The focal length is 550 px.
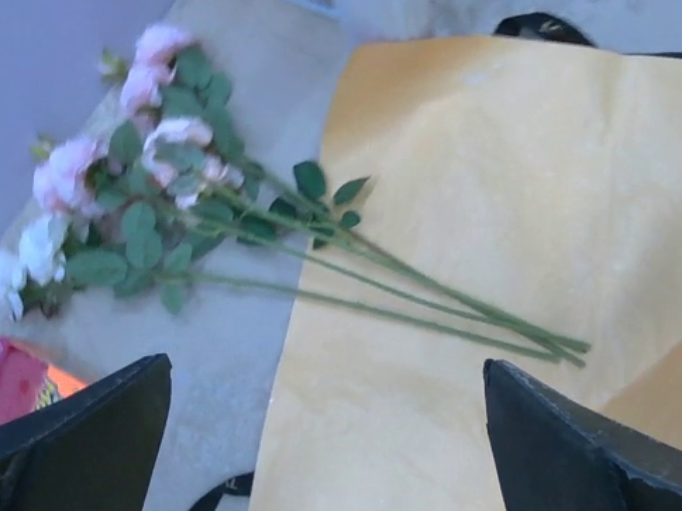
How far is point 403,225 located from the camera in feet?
1.725

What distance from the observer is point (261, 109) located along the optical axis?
0.596 meters

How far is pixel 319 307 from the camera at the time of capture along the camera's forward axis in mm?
519

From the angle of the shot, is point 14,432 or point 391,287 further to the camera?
point 391,287

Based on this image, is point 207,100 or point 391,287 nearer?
point 391,287

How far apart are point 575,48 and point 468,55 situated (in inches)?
4.27

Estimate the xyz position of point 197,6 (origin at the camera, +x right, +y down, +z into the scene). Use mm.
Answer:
(-167, -291, 655)

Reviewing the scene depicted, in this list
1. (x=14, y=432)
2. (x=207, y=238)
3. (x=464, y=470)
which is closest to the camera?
(x=14, y=432)

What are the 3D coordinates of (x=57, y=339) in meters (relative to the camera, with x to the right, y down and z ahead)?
(-0.293, 0.087, 0.568)

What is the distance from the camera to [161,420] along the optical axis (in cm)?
14.1

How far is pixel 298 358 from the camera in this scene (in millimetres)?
509

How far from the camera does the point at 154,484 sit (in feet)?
1.655

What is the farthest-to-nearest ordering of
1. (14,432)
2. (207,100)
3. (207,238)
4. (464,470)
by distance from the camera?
(207,100)
(207,238)
(464,470)
(14,432)

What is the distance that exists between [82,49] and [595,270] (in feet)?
1.854

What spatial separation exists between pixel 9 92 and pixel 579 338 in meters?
0.590

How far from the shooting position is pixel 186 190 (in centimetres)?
52.4

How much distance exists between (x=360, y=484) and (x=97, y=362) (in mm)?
289

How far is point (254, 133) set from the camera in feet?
1.936

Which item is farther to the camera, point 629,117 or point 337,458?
point 629,117

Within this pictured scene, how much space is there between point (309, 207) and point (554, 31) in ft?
0.948

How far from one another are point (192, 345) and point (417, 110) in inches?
12.68

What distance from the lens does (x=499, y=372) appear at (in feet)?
0.439

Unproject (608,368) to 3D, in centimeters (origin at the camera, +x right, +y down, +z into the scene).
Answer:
(22.5, 9.5, 45.1)
